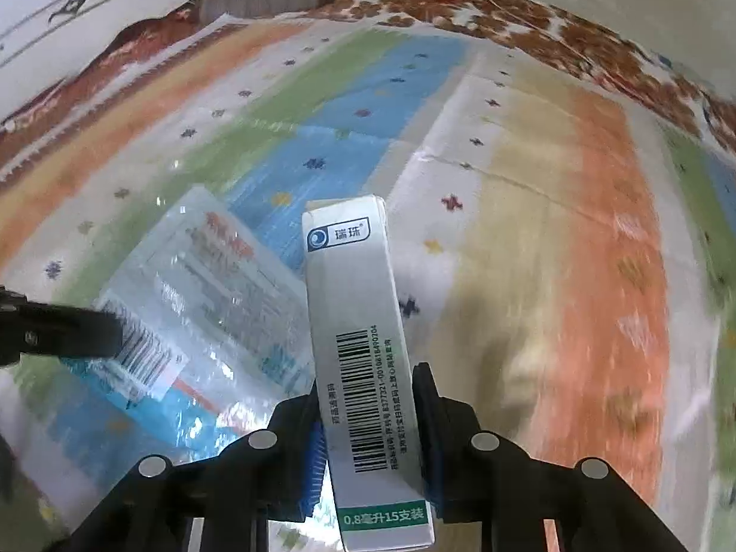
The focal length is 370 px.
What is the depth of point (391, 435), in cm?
8.4
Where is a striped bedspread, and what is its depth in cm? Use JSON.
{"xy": [585, 205], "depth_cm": 33.3}
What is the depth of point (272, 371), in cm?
16.6
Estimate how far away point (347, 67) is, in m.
0.50
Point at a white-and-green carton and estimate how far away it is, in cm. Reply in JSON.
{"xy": [362, 365], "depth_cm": 9.0}
